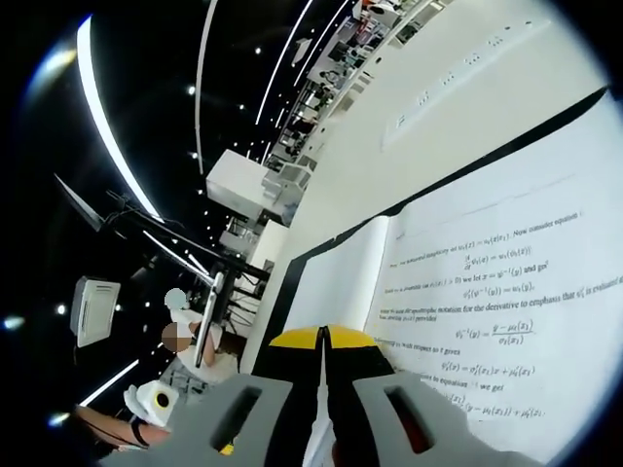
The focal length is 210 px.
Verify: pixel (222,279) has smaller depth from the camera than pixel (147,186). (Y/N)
Y
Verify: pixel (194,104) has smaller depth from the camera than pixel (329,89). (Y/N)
Y
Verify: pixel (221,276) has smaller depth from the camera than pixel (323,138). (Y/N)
Y
